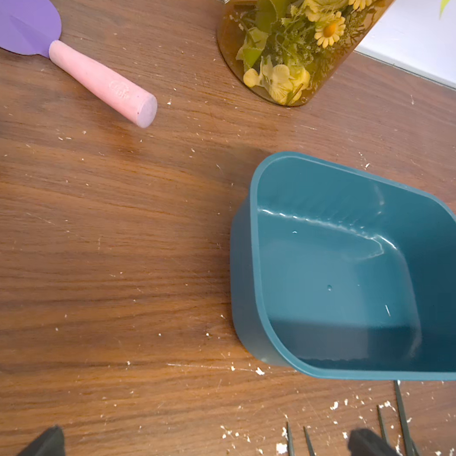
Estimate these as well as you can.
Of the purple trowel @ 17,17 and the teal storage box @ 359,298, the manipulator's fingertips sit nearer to the teal storage box.
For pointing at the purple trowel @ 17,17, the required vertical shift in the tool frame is up.
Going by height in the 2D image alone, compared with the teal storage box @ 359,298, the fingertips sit lower.
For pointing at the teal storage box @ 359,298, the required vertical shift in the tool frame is down.
